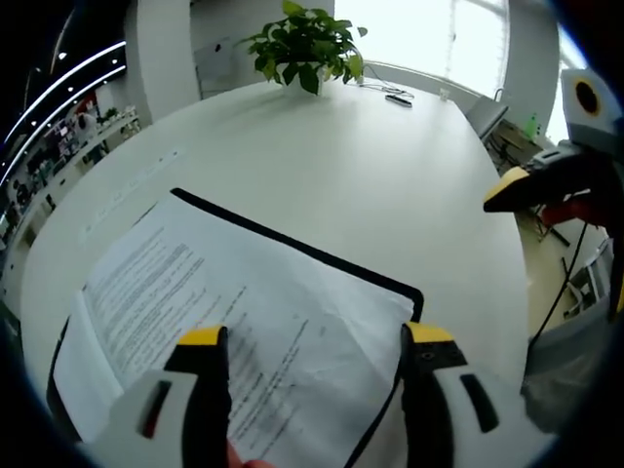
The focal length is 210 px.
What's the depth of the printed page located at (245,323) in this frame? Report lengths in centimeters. 12.0cm
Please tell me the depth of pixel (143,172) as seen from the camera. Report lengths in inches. 11.3in
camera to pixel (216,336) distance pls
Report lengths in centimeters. 8.6cm
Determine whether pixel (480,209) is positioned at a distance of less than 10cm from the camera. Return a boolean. false
